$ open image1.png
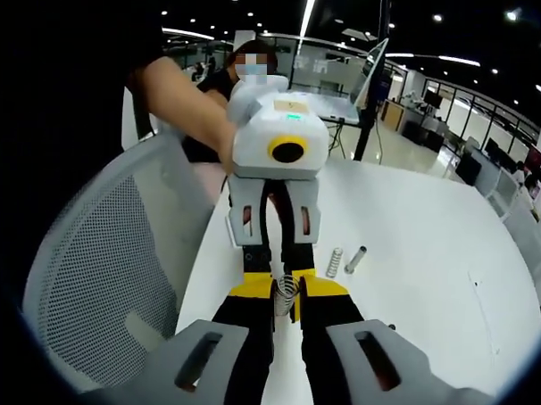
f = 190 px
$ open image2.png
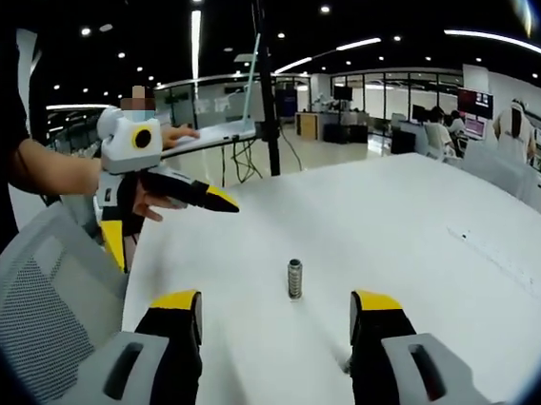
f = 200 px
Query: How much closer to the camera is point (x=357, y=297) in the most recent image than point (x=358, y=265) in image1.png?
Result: 5.7 in
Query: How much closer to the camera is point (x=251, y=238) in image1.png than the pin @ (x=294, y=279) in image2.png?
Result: 2.7 in
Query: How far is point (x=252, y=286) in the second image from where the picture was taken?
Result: 9.7 in
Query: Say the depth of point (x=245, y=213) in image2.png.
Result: 16.6 in
